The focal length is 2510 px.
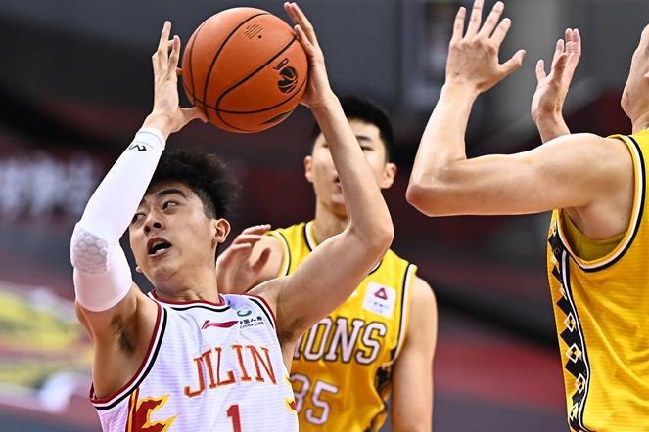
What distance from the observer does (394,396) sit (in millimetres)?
10194

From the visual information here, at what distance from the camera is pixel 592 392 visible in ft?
23.7

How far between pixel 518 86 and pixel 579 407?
23.4 meters

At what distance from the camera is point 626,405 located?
7087 millimetres

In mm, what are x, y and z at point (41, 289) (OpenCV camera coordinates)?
(-3014, 787, 26831)

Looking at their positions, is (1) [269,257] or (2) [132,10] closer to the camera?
(1) [269,257]

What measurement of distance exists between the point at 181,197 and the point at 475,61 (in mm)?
969

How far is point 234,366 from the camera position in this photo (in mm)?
7119

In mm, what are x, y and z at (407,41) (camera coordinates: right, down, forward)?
(1005, -2111, 30357)

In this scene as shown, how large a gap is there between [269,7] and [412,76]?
1.93 m

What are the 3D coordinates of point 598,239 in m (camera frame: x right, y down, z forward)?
(0.78, 0.07, 7.13)

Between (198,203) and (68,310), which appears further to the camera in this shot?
(68,310)

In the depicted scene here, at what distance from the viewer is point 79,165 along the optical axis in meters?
29.1

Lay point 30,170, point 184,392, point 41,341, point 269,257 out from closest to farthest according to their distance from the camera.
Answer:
point 184,392 < point 269,257 < point 41,341 < point 30,170

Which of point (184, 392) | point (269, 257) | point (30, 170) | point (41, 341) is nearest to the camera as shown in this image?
point (184, 392)

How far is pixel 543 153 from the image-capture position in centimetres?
700

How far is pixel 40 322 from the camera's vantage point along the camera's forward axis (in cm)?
2560

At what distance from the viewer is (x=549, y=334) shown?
1090 inches

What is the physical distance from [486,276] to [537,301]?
1055mm

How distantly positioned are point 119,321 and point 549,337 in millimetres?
21064

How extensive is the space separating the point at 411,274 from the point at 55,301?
1645cm

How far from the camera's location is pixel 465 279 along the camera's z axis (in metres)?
29.3

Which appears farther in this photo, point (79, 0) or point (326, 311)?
point (79, 0)
